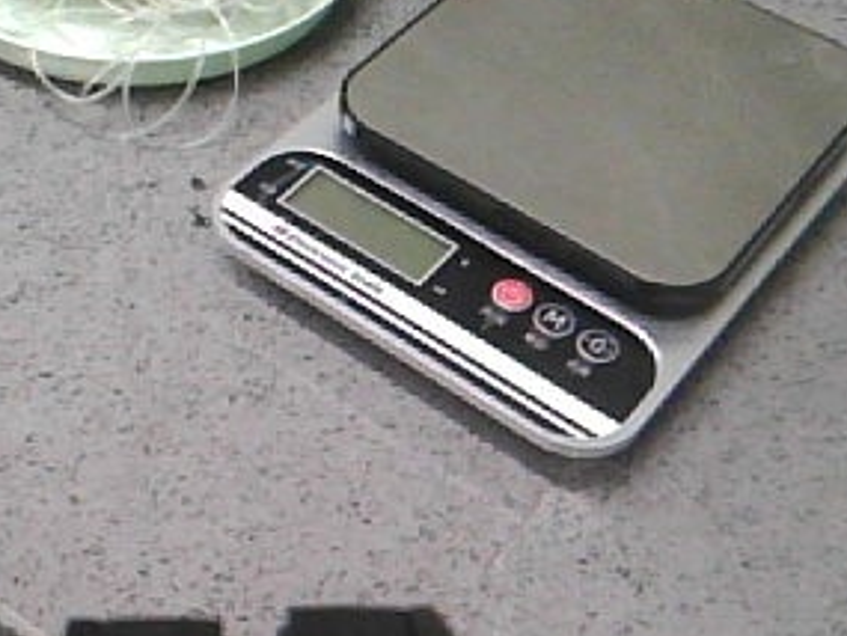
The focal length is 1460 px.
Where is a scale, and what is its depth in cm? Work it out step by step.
Location: (542, 197)
Edge pixels: (398, 34), (736, 311)
Size in the image = √((736 − 398)² + (311 − 34)²) = 437 px
Actual size ≈ 14.2 cm
Depth = focal length × actual size ÷ size in the image = 1460 × 14.2 ÷ 437 = 47.4 cm
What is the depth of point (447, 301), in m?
0.432
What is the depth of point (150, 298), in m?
0.456
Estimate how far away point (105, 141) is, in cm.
50.3
